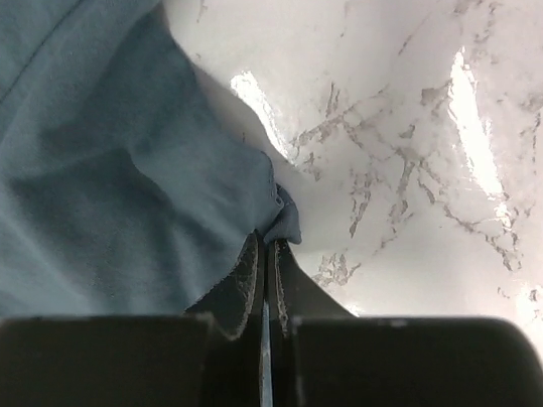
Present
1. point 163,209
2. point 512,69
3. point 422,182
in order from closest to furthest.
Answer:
point 512,69, point 422,182, point 163,209

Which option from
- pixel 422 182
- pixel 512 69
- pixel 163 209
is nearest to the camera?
pixel 512 69

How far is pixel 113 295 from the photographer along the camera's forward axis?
0.152m

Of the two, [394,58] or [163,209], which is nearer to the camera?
[394,58]

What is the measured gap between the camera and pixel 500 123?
0.112 m

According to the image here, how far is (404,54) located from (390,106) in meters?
0.015

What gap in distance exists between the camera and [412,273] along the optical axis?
0.470 ft

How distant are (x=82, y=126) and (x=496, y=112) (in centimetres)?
13.0

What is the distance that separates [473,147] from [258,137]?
0.068 m

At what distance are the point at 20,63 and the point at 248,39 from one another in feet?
0.271

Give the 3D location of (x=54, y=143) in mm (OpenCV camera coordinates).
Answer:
(-72, -20, 130)

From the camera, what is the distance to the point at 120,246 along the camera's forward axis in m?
0.148

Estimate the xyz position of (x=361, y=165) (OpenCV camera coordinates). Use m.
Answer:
(0.030, -0.013, 0.130)

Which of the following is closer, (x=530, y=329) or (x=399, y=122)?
(x=399, y=122)

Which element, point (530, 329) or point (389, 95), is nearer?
point (389, 95)

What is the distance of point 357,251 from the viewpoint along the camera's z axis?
0.145 m

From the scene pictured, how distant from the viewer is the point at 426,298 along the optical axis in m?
0.146

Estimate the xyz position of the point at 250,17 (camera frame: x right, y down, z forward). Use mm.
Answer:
(-6, -57, 118)

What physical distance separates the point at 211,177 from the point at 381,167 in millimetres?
59

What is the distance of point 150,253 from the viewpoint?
0.151 meters

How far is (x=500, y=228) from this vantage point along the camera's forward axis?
126 millimetres

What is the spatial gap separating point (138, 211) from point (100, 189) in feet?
0.051

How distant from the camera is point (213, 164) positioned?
140mm
